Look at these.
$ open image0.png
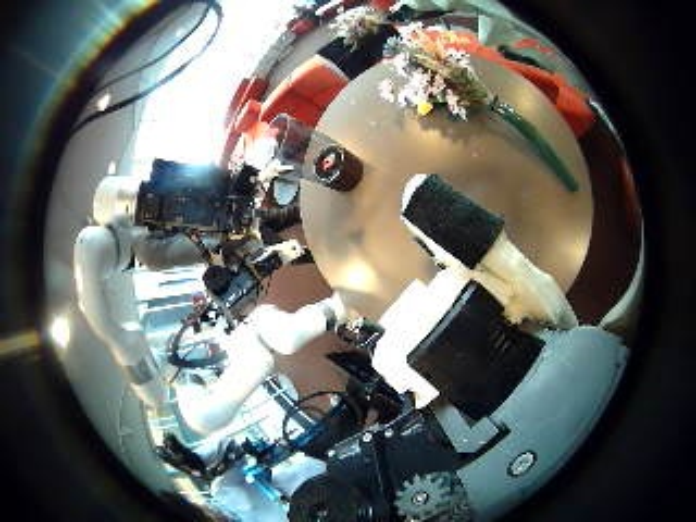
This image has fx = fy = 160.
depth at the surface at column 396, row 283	15.8 in
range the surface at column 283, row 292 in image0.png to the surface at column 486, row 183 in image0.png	91.9 in
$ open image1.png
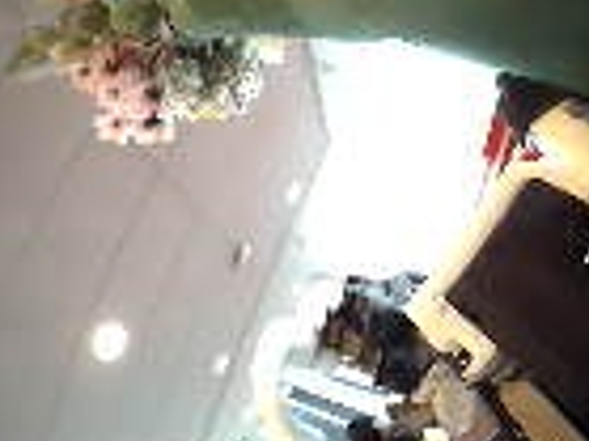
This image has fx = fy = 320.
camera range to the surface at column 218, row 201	102.7 in
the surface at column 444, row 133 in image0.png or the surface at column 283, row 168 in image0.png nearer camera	the surface at column 283, row 168 in image0.png
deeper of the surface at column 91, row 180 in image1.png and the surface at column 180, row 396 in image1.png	the surface at column 180, row 396 in image1.png
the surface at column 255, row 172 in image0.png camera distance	7.4 in
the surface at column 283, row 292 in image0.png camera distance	86.3 in
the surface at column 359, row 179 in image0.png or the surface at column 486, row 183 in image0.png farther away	the surface at column 359, row 179 in image0.png
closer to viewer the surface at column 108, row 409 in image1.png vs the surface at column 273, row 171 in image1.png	the surface at column 108, row 409 in image1.png
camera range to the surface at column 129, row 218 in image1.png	71.7 in
